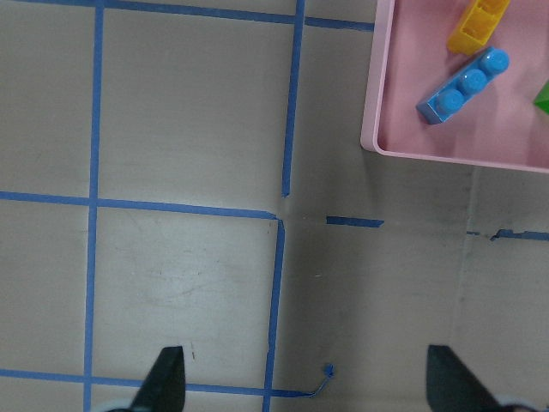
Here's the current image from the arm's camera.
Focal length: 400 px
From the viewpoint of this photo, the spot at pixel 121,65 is 48.2 cm away.
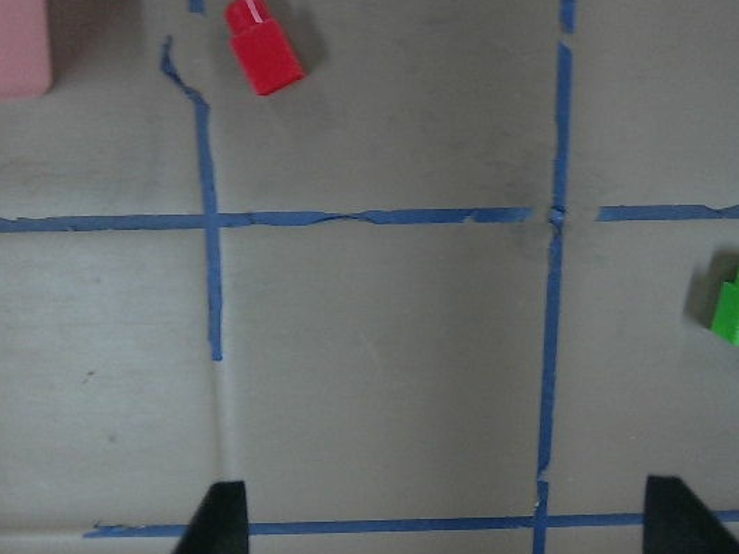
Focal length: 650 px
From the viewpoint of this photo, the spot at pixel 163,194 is 44.3 cm away.
